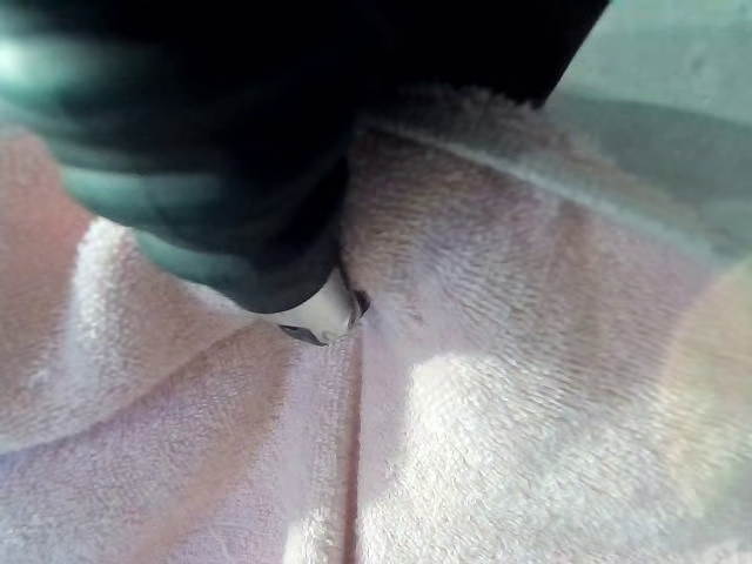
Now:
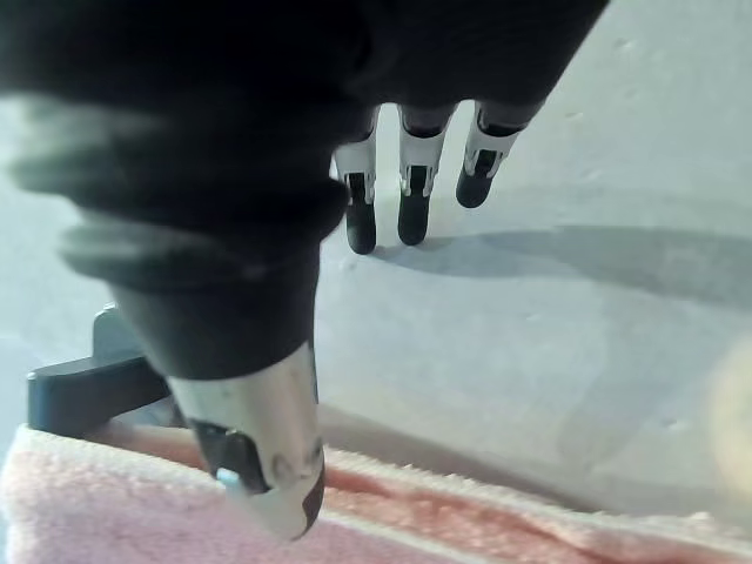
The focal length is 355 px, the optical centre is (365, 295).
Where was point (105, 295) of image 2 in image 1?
out of view
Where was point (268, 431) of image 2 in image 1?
moved
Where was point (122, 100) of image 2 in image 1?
on the gripper
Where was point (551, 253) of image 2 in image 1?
out of view
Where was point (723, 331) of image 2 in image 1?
out of view
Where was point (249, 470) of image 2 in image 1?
on the gripper
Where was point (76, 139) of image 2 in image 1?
moved
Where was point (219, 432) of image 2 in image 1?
on the gripper
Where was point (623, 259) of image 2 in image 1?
out of view
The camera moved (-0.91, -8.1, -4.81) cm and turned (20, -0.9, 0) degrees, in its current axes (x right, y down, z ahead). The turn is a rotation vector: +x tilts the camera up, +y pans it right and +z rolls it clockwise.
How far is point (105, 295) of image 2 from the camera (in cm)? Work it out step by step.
Match in image 1: out of view, so can't triangulate
Estimated depth ≈ 19.7 cm
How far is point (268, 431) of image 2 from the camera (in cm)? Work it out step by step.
Match in image 1: it moved, so can't triangulate
Estimated depth ≈ 7.3 cm
